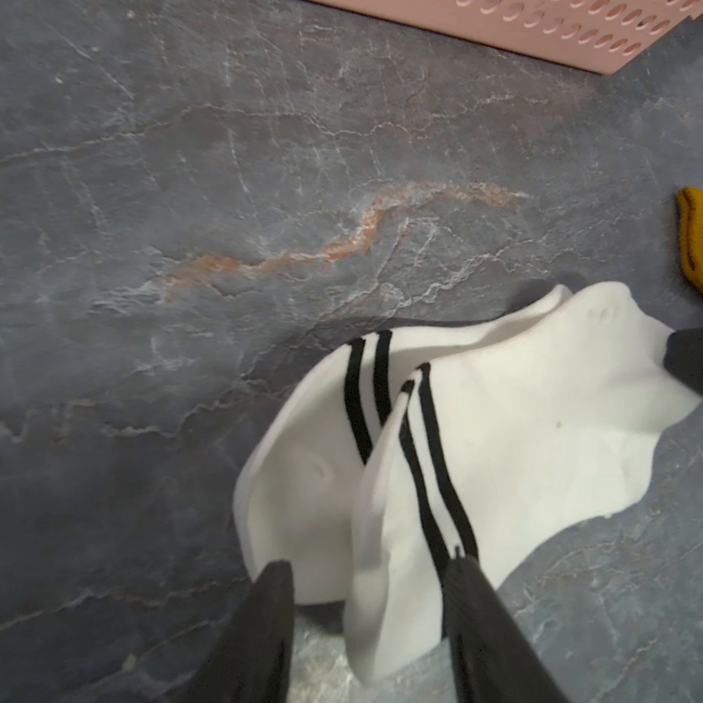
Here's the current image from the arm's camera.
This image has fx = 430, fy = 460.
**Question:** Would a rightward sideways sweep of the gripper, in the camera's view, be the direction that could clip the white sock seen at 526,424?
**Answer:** Yes.

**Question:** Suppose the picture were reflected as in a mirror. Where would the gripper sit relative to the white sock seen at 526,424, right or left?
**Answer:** Right.

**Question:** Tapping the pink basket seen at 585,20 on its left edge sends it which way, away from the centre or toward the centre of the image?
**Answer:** Away from the centre.

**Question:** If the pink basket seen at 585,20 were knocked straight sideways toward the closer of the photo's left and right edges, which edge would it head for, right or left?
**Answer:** Right.

